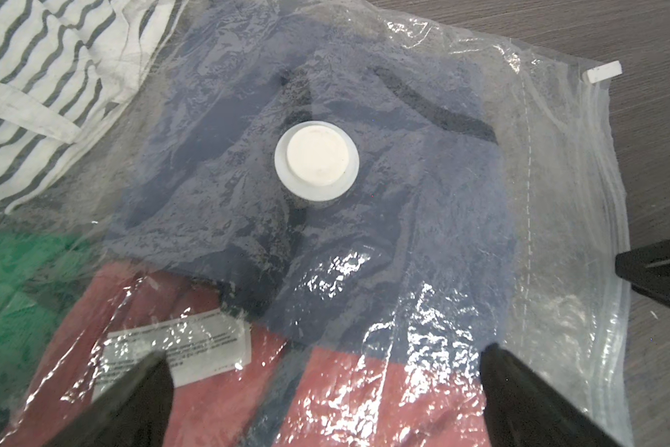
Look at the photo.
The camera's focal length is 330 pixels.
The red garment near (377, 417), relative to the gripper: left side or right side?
Right
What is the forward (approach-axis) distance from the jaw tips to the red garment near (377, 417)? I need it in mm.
About 48mm
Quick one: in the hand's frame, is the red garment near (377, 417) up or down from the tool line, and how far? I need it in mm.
102mm down
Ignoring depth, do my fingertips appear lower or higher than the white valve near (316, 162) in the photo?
Lower
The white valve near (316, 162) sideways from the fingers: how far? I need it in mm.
2mm to the left
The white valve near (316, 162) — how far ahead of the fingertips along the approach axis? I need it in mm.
About 129mm
